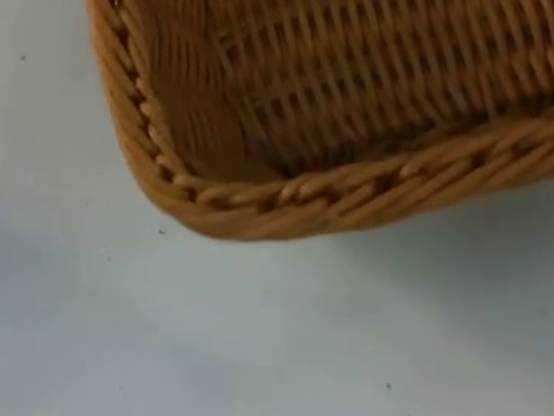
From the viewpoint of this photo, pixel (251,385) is 29.0 cm away.
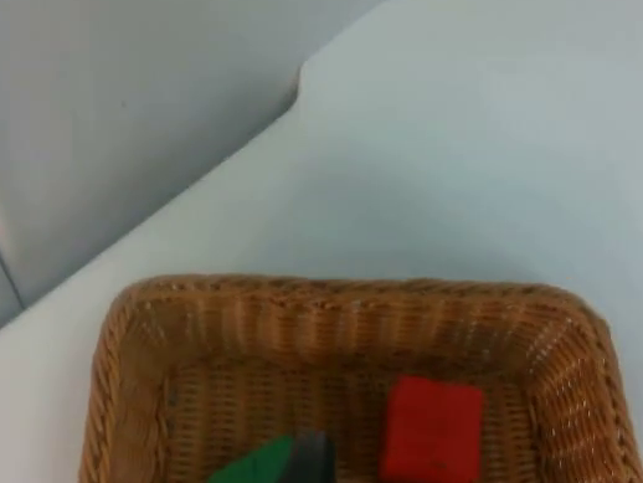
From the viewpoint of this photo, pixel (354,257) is 53.8 cm away.
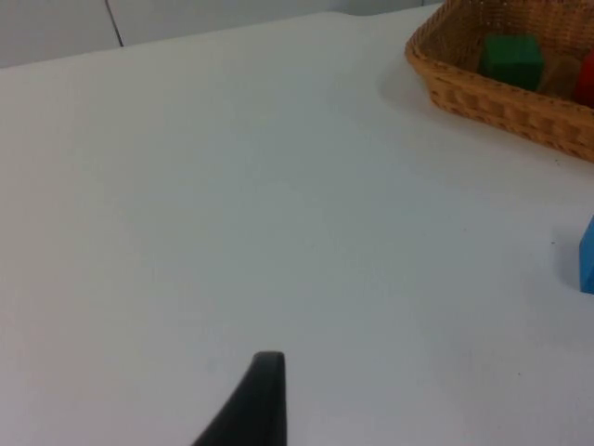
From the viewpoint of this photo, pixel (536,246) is 48.6 cm away.
